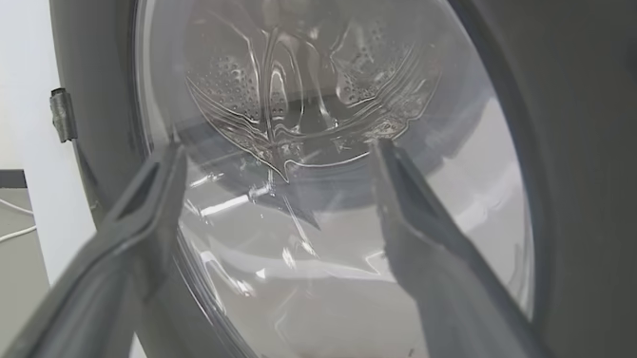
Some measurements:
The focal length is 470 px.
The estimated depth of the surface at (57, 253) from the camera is 50.7 cm.
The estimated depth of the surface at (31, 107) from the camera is 41.9 cm.
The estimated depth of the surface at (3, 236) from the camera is 95.5 cm.
